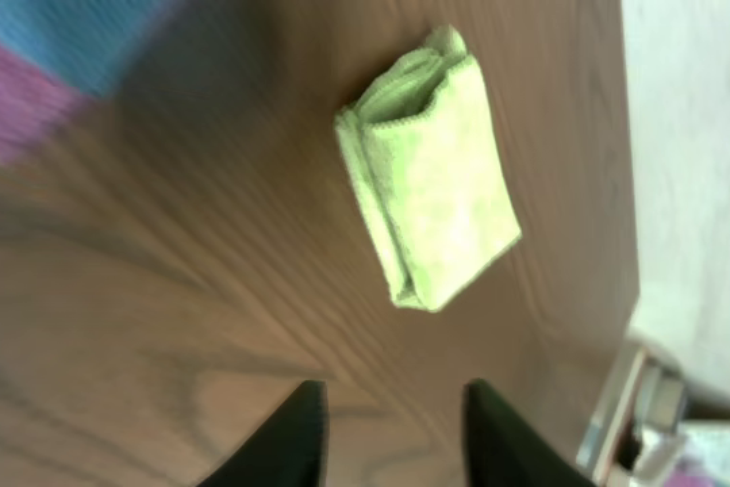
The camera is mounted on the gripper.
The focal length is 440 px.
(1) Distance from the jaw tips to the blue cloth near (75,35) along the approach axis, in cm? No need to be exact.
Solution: 4 centimeters
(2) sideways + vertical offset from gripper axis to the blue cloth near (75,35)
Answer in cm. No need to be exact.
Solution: 7 centimeters to the left, 7 centimeters up
